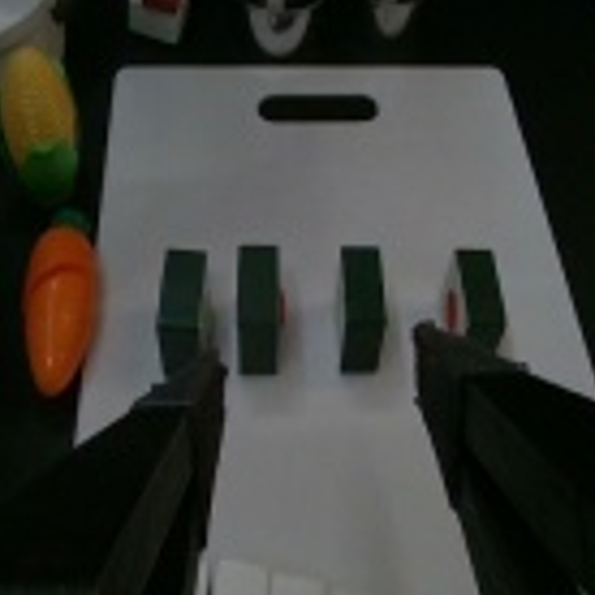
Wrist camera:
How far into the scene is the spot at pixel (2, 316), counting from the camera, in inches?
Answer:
14.6
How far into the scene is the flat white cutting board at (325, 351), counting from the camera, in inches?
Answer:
14.7
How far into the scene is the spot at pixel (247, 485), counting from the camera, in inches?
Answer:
13.2
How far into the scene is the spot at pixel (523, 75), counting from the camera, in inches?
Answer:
19.2
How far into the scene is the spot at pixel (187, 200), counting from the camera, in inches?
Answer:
16.4
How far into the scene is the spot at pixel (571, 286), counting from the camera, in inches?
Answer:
15.9
